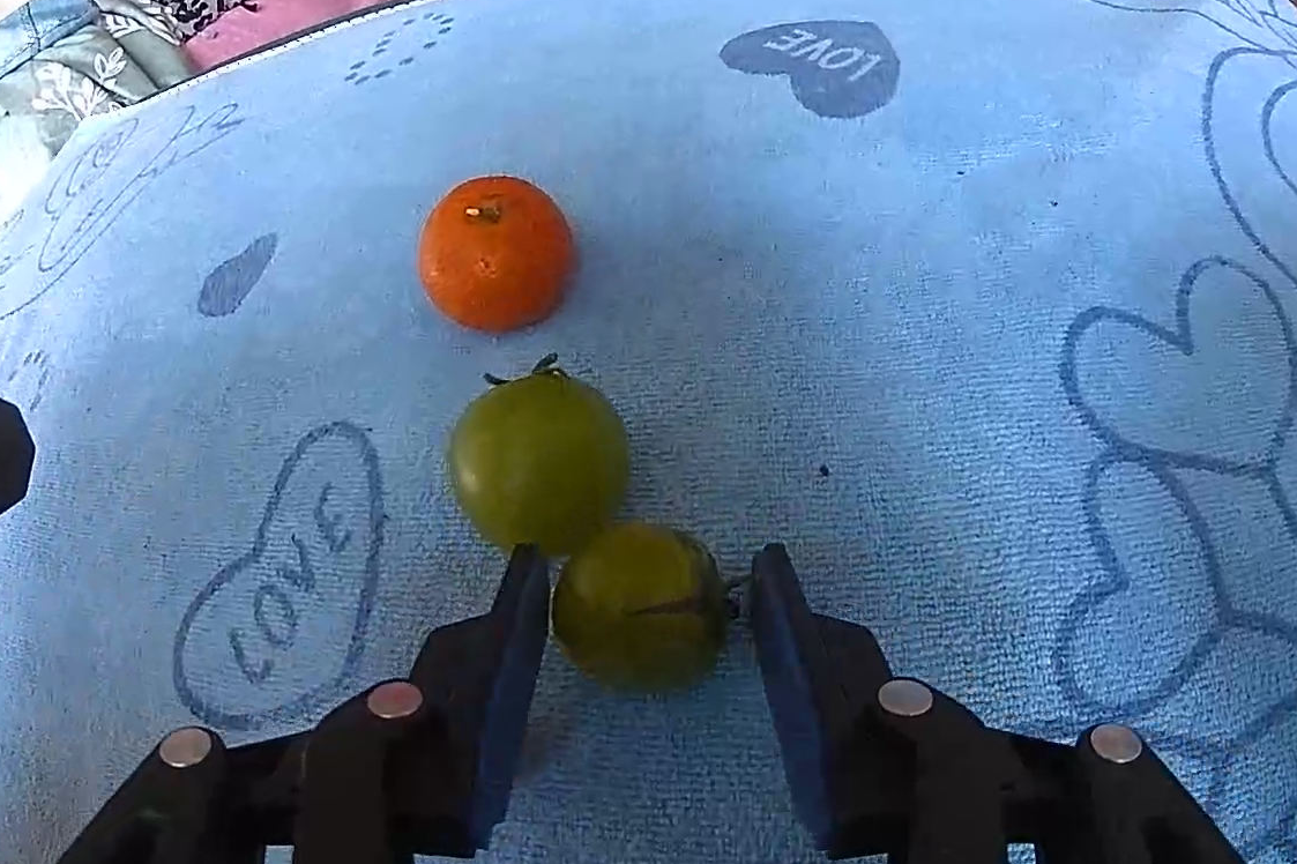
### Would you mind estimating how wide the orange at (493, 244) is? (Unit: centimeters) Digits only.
3.9

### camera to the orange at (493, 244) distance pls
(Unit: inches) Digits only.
6.3

